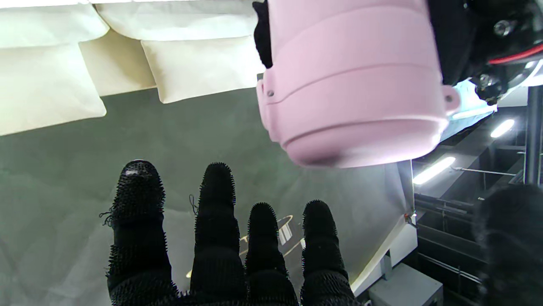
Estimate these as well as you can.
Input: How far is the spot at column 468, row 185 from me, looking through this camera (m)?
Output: About 3.222 m from the camera.
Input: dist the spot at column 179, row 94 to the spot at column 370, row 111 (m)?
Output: Looks like 0.605 m.
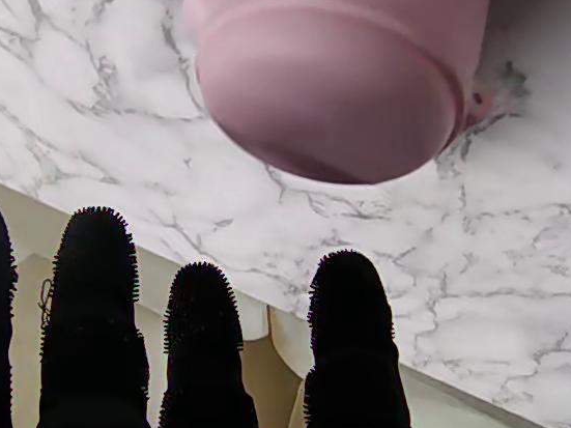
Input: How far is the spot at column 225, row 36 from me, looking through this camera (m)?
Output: About 0.118 m from the camera.
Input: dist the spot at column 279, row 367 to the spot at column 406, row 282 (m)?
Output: Looks like 0.309 m.
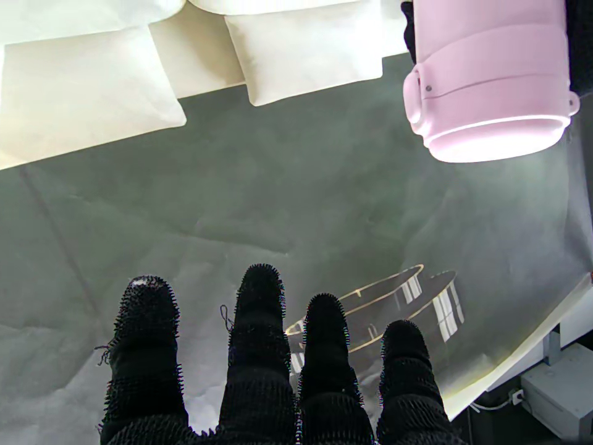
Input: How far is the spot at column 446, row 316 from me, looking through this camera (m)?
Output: About 0.854 m from the camera.
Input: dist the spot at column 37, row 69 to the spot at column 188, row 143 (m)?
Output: Looks like 0.209 m.
